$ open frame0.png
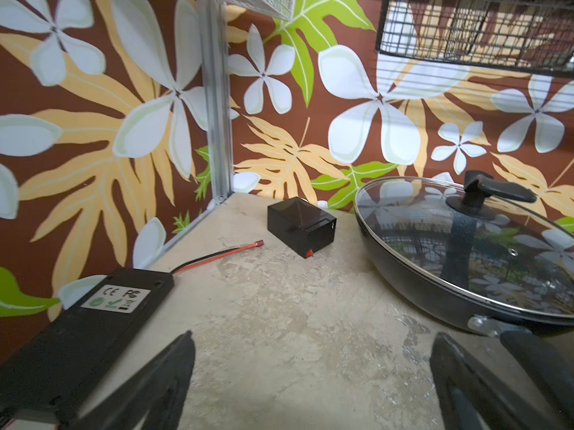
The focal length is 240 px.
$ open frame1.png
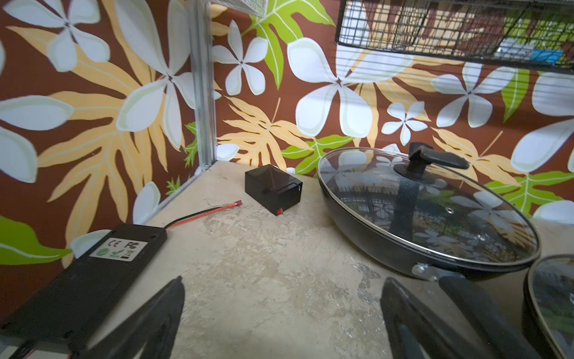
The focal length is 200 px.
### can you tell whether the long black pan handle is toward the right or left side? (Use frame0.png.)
right

